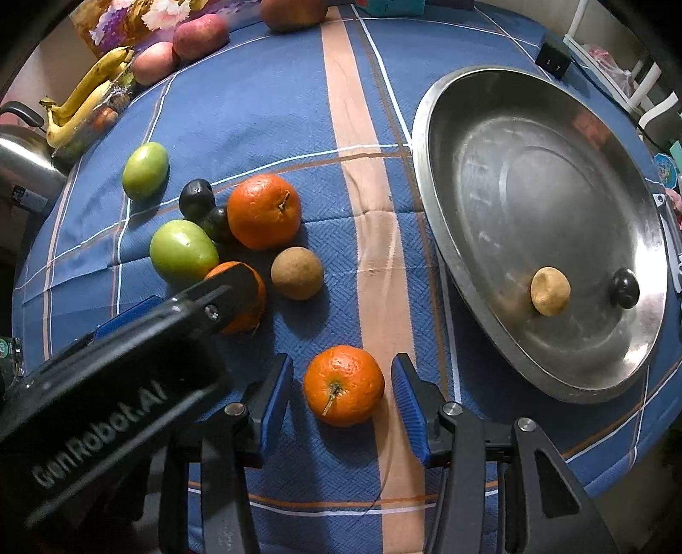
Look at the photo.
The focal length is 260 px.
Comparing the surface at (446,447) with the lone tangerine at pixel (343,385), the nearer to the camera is the surface at (446,447).
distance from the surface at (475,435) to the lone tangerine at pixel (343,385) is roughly 5.6 centimetres
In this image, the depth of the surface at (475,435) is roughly 6.1 centimetres.
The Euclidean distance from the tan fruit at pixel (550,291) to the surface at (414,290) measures 7.5 centimetres.
